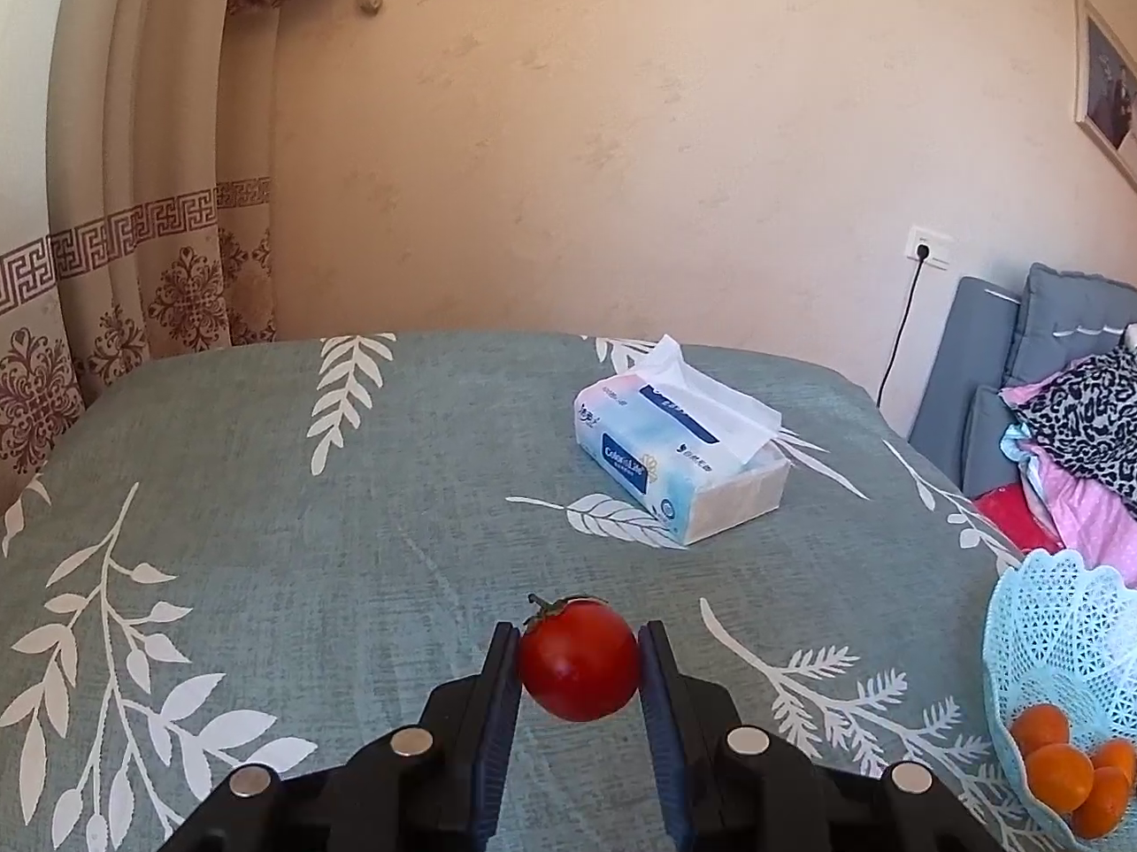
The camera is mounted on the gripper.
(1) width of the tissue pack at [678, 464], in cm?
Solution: approximately 9.4cm
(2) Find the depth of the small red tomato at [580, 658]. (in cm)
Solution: approximately 10.8cm
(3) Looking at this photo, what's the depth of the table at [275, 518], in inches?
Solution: approximately 11.4in
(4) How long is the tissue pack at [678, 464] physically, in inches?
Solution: approximately 5.5in
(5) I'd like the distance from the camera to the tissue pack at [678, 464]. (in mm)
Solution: approximately 310mm
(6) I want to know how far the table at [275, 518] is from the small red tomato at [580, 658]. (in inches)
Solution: approximately 10.1in
